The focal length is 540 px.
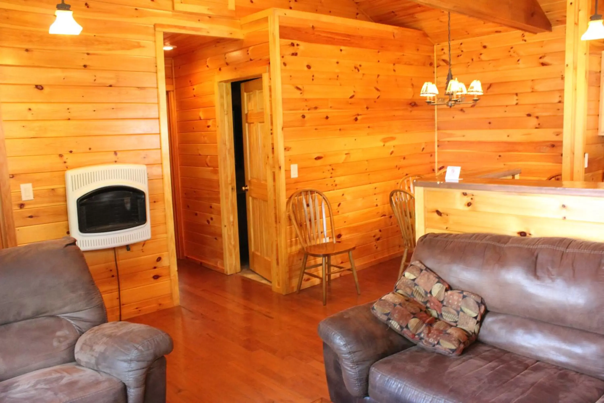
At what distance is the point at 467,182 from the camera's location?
3.18 metres

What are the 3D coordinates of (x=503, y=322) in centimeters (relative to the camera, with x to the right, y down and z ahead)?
(95, 57, 254)

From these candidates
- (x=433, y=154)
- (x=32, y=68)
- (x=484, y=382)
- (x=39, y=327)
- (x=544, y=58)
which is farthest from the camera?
(x=433, y=154)

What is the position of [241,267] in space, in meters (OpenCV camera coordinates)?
(-0.63, 0.69, 5.64)

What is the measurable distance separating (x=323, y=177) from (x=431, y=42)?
7.34 ft

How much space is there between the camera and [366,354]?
2.46 m

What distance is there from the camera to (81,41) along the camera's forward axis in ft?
12.6

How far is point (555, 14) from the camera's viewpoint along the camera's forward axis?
493 cm

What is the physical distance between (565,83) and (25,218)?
15.2 ft

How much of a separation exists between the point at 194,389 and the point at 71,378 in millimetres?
897

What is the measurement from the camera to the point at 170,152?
6000mm

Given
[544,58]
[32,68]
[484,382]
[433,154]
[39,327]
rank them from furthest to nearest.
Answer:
1. [433,154]
2. [544,58]
3. [32,68]
4. [39,327]
5. [484,382]

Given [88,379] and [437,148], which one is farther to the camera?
[437,148]

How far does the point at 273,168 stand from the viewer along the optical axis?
186 inches

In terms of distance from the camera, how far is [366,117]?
534 centimetres

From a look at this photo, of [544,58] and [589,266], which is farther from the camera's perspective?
[544,58]

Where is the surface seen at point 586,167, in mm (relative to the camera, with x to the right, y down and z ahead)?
(2632, -310, 5000)

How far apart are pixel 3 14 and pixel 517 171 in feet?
12.9

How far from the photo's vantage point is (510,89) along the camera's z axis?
218 inches

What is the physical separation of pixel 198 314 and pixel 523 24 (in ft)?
11.9

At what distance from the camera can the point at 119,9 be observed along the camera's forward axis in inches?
158

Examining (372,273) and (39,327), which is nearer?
(39,327)

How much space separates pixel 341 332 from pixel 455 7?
7.83ft
